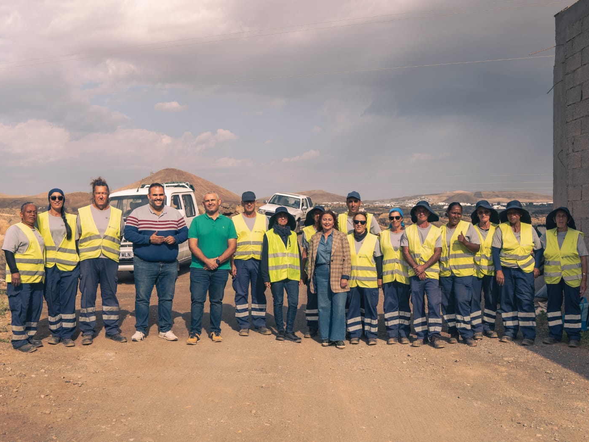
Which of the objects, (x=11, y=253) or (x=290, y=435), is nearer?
(x=290, y=435)

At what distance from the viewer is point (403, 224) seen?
708cm

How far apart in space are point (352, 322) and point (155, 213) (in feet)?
10.6

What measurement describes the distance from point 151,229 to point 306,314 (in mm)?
2655

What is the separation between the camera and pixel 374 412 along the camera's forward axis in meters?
4.43

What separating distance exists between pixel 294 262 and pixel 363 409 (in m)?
2.61

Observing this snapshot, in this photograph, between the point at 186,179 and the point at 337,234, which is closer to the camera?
the point at 337,234

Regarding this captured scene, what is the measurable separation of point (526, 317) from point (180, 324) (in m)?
5.32

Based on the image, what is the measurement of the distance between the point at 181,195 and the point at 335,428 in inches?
363

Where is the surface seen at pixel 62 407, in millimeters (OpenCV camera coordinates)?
(-2176, 1746, 4292)

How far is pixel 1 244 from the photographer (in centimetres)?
1229

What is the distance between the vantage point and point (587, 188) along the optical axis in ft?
24.4

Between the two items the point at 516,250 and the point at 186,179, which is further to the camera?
the point at 186,179

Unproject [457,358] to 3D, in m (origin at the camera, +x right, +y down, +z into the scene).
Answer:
(2.12, 1.79, 6.10)

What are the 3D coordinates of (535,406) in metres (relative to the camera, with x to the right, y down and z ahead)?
(2.40, 1.84, 4.67)

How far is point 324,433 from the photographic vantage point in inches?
157

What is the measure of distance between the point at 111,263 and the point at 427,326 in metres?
4.58

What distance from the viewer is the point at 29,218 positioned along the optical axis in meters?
5.86

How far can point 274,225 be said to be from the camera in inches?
265

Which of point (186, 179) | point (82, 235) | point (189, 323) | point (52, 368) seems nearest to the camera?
point (52, 368)

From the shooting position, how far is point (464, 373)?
5551 mm

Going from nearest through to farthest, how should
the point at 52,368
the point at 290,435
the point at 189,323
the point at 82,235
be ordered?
the point at 290,435 → the point at 52,368 → the point at 82,235 → the point at 189,323

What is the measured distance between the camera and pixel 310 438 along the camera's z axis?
388 cm
